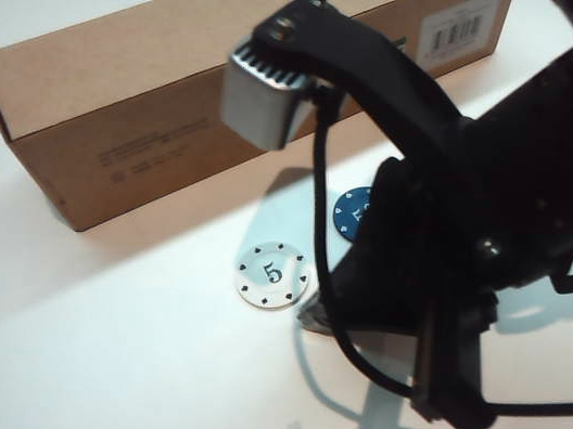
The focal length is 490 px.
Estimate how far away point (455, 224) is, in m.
0.158
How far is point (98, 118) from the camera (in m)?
0.218
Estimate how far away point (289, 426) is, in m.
0.217
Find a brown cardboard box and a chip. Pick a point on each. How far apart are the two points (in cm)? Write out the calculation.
Brown cardboard box: pixel (104, 103), depth ~ 21.7 cm
Chip: pixel (271, 278), depth ~ 25.2 cm
Offset in the image plane ~ 10.4 cm
Depth offset = 25.2 - 21.7 = 3.5 cm
Straight-line distance = sqrt(offset in the image plane**2 + depth offset**2) = sqrt(10.4**2 + 3.5**2) = 11.0 cm
